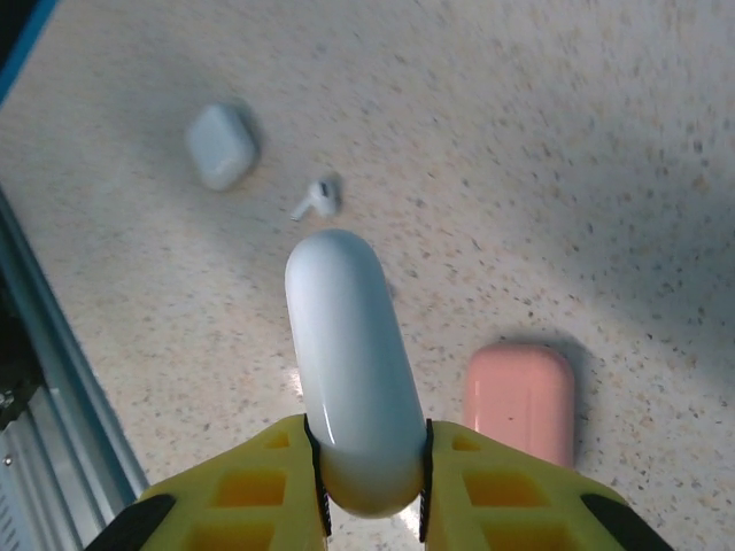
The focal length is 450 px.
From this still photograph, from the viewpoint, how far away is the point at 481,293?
216 mm

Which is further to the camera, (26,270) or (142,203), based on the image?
(26,270)

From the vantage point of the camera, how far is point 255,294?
0.284m

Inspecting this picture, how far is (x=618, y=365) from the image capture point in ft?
0.603

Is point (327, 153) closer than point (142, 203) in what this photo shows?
Yes

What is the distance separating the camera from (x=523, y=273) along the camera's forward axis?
208 millimetres

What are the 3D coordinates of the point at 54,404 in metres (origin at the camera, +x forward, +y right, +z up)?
(0.370, -0.262, -0.104)

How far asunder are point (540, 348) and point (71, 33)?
22.10 inches

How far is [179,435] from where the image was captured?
0.295m

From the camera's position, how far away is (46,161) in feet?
1.477

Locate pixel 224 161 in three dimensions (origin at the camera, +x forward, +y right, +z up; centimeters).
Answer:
(29.2, -9.4, 7.8)

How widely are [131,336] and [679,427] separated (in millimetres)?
341

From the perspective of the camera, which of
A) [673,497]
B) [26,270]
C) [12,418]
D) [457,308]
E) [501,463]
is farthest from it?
[26,270]

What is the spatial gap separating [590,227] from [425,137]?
99 millimetres

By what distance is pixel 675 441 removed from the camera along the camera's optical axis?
0.171 meters

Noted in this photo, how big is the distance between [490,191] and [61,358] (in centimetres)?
37.4

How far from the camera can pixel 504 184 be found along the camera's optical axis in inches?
8.66

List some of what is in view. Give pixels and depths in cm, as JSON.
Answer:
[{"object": "white case", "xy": [351, 344], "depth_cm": 8.2}, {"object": "table", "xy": [597, 138], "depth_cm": 20.3}, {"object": "pink case", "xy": [520, 397], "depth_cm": 18.0}]
